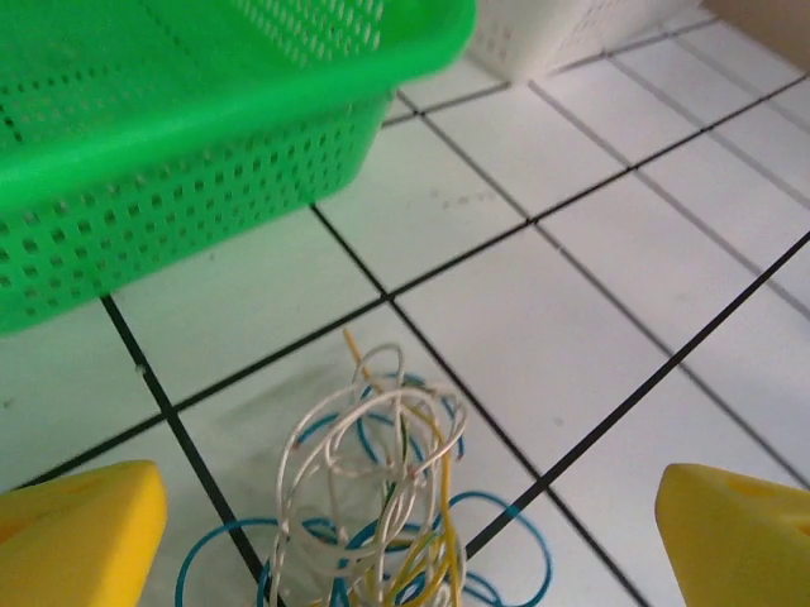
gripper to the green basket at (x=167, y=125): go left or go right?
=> Looks like left.
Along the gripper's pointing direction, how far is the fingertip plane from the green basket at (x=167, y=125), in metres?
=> Looks like 0.059 metres.
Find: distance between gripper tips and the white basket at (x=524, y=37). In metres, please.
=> roughly 0.301 metres
